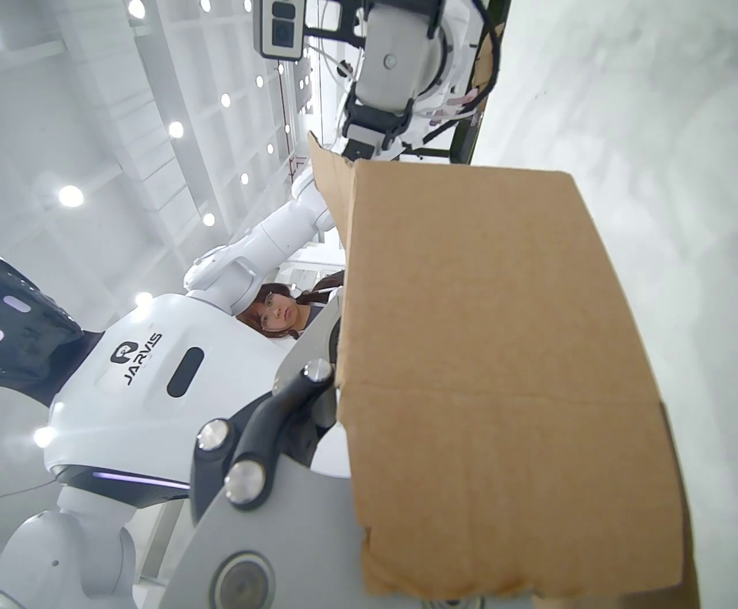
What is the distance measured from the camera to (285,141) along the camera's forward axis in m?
6.972

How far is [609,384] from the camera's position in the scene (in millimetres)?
61

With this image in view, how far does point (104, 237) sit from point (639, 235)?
5.277m

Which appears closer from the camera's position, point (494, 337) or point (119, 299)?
point (494, 337)

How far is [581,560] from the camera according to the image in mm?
44

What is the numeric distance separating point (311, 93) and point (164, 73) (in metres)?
3.486

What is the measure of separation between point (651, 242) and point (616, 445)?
0.220m

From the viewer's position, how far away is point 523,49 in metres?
0.369

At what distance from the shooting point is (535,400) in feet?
0.188

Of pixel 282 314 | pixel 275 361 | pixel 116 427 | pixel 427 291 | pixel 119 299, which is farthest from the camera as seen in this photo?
pixel 119 299

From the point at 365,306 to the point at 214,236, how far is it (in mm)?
6268

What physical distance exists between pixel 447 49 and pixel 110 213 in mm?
5195

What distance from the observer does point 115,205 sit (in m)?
3.801

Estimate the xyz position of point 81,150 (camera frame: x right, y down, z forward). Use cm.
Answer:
(-363.7, -180.7, 329.6)

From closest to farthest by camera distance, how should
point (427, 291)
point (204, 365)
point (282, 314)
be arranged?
point (427, 291)
point (204, 365)
point (282, 314)

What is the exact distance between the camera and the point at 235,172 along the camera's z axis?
18.694 ft

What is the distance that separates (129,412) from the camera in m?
0.302

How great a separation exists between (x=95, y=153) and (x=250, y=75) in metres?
3.578

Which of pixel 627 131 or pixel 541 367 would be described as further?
pixel 627 131

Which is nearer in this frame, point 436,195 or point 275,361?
point 436,195

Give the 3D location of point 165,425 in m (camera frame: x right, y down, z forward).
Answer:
(-0.234, 0.164, 0.316)

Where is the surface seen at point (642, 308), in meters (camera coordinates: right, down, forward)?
(0.215, 0.015, 0.191)

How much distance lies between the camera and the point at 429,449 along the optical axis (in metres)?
0.053
